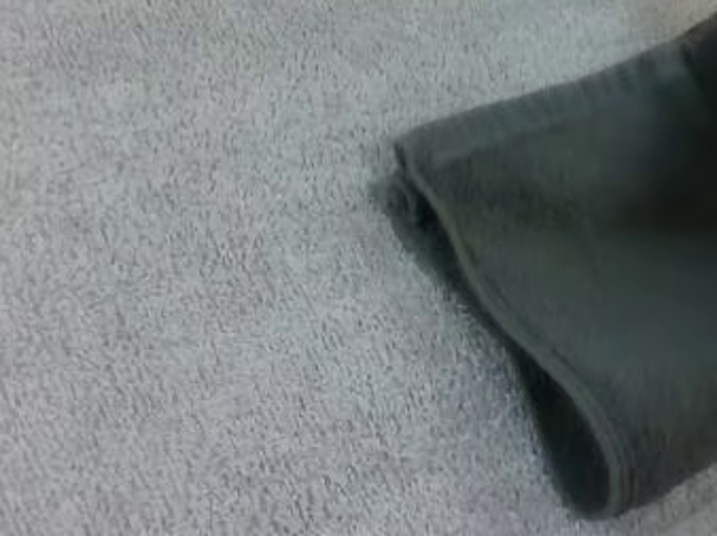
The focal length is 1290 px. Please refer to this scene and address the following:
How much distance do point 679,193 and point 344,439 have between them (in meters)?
0.149

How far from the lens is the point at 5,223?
34.4cm

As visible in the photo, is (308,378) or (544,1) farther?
(544,1)

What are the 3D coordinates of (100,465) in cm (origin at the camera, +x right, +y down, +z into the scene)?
(-6.3, 4.8, 32.9)

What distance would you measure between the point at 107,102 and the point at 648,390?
0.575ft

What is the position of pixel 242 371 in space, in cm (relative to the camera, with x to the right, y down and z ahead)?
(-3.1, 2.8, 35.2)

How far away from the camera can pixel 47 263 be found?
344mm

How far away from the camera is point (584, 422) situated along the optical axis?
1.225 feet

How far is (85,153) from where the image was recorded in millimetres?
360

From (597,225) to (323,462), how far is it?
122mm

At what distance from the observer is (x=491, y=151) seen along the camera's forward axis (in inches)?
16.04

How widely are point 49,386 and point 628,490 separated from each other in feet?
0.527

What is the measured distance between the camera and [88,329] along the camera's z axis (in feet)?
1.120

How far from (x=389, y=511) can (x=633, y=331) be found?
9.6 cm

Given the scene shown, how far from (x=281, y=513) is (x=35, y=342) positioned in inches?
2.97

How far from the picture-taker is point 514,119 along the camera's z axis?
0.418 meters

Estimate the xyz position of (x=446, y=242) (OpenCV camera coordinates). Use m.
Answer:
(0.027, -0.008, 0.391)

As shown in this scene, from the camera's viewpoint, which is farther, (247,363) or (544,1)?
(544,1)

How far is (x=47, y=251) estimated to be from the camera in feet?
1.133

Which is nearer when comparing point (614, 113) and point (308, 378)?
point (308, 378)

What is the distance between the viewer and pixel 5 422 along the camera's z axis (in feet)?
1.065
